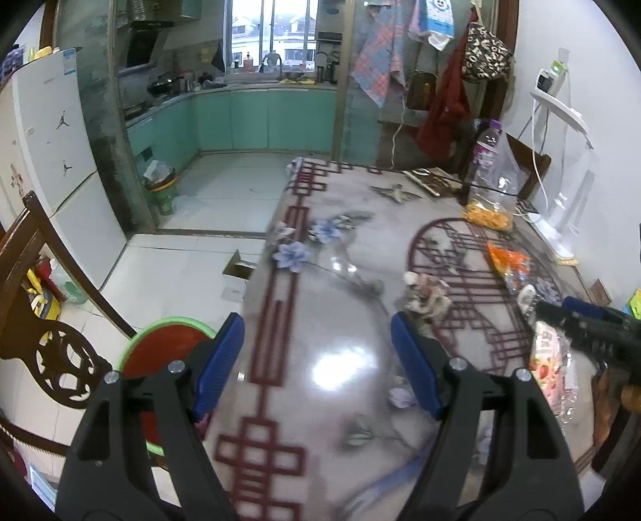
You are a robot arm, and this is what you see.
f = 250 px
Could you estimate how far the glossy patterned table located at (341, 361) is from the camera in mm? 281 millimeters.
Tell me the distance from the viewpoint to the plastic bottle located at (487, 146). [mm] 452 millimeters.
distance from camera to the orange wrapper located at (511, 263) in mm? 361 millimeters.
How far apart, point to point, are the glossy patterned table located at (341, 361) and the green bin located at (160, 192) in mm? 1789 millimeters.
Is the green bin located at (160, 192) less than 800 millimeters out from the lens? No.
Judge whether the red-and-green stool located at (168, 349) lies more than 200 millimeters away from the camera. Yes.
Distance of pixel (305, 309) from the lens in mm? 332 millimeters.
